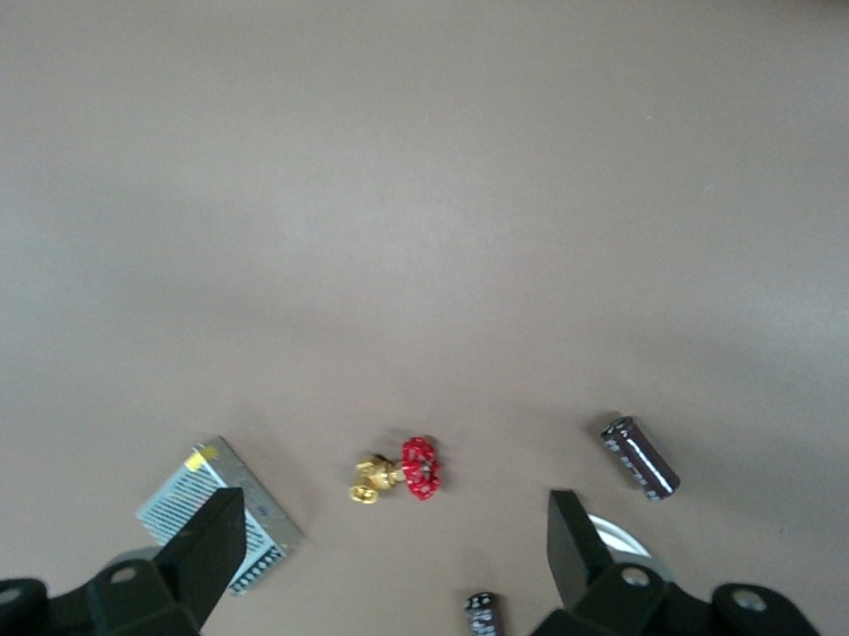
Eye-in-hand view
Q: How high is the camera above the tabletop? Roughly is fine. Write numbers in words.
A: forty-three centimetres
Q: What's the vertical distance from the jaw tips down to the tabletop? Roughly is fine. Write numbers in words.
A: twenty-eight centimetres
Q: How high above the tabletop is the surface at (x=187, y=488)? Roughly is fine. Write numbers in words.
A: three centimetres
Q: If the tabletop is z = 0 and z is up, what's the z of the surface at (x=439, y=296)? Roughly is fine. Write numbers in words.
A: zero centimetres
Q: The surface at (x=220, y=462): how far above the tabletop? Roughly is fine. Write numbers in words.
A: two centimetres
